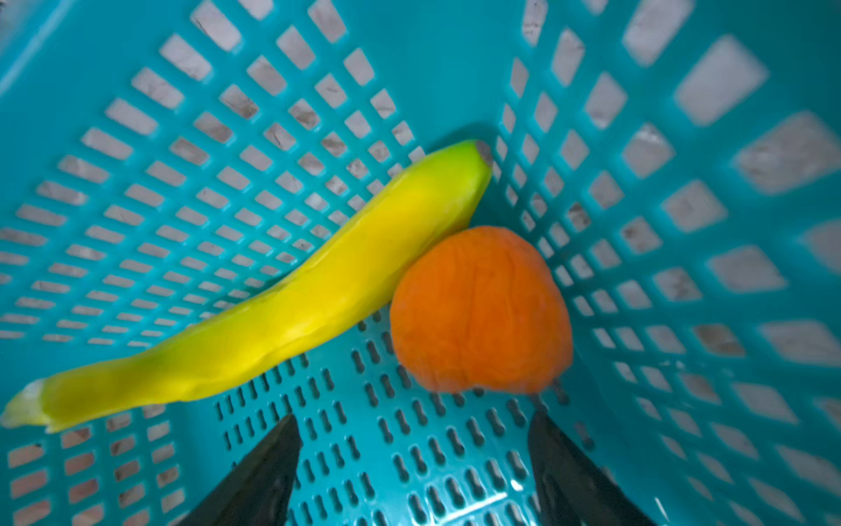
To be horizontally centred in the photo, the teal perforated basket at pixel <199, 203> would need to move right.
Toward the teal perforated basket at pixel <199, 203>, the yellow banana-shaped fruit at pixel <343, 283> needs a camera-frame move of 0.054 m to the left, 0.029 m up and 0.003 m back.
